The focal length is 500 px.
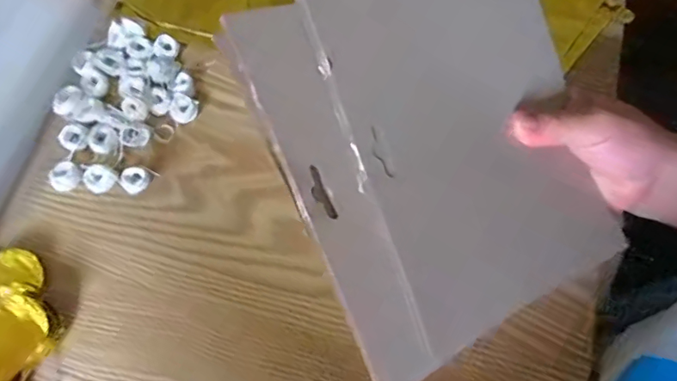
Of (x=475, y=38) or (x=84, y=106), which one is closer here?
(x=475, y=38)

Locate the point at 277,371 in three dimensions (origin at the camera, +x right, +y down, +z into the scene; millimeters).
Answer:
(-41, 121, 332)

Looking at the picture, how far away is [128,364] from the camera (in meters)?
0.33

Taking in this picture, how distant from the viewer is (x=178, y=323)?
13.40 inches

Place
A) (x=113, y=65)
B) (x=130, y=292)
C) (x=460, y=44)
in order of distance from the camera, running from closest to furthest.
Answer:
(x=460, y=44) → (x=130, y=292) → (x=113, y=65)

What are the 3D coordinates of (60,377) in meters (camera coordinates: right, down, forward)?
(-0.182, 0.122, 0.325)

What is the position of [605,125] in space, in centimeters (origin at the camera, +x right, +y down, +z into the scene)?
(15.8, -3.8, 29.5)

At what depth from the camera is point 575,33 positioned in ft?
1.39

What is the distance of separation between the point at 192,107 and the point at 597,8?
13.83 inches

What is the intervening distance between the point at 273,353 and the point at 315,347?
29 mm

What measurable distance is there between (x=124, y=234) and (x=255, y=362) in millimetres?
132

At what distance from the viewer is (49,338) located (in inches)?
12.93

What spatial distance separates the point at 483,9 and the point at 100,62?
11.36 inches

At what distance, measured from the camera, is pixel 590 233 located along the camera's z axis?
1.014ft

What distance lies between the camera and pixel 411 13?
288 millimetres

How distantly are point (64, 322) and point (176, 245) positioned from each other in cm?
8.7

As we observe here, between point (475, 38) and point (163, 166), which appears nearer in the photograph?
point (475, 38)

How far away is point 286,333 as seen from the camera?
0.34m

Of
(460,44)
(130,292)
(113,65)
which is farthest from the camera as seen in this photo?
(113,65)

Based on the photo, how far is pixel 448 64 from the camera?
0.30 m

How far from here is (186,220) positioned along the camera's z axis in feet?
1.18

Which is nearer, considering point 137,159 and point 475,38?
point 475,38

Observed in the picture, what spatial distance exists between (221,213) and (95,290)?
0.328ft
